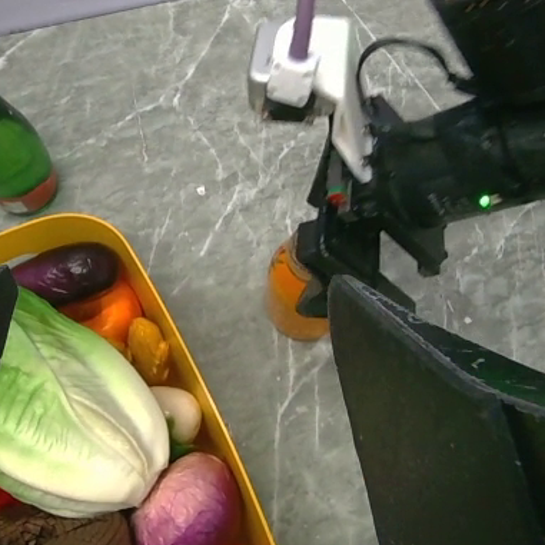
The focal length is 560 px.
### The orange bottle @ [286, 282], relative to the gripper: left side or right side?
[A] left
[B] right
[B]

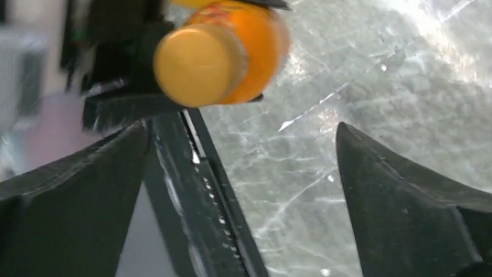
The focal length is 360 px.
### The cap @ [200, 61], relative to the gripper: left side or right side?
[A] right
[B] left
[B]

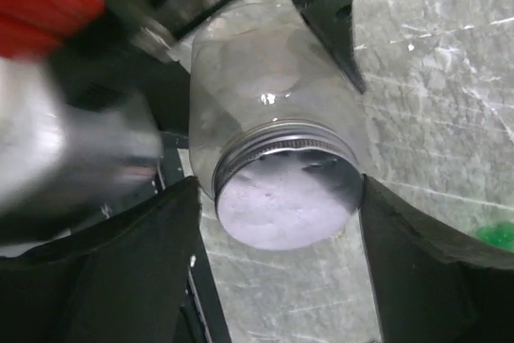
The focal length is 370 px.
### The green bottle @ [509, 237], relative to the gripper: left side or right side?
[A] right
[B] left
[A]

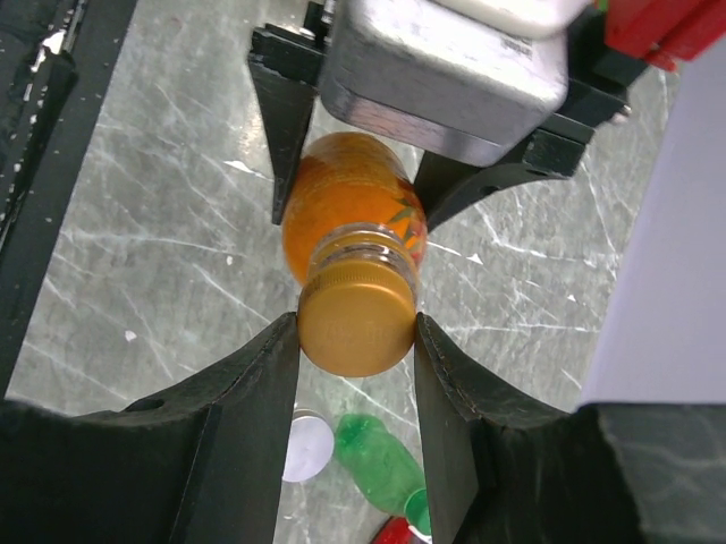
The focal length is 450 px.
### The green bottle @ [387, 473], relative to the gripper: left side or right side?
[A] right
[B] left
[A]

